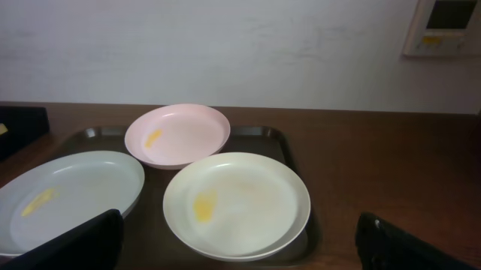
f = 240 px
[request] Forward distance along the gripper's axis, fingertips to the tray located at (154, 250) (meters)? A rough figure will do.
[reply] Roughly 0.12 m ahead of the tips.
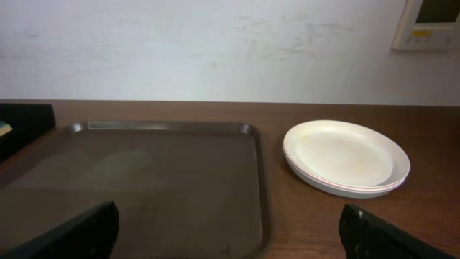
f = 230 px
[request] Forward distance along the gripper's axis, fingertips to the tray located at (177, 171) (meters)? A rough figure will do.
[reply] Roughly 0.24 m ahead of the tips.
